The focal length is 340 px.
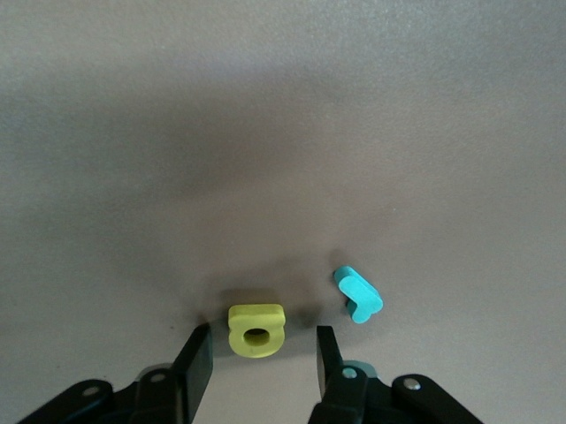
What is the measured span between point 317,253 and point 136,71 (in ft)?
0.305

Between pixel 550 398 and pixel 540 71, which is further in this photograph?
pixel 550 398

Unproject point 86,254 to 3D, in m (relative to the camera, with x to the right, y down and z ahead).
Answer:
(-0.077, 0.015, 0.132)

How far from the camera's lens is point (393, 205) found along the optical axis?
0.137 m

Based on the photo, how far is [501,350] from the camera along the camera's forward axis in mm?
179

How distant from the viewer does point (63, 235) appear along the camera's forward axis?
12.8cm

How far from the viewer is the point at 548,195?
0.142m

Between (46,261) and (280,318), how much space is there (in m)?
0.095

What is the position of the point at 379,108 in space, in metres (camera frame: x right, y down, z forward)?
(0.033, -0.038, 0.120)

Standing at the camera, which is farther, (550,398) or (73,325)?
(550,398)

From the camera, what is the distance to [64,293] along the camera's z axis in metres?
0.138

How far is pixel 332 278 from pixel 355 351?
46 mm

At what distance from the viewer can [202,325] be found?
152mm

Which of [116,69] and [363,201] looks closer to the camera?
[116,69]

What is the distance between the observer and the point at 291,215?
0.440 ft

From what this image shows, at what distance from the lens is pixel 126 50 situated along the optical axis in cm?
10.5

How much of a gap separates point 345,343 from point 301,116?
0.360 ft

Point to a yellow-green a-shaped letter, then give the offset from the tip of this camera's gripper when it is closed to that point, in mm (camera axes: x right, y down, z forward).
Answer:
(256, 330), offset (-3, -10, -10)
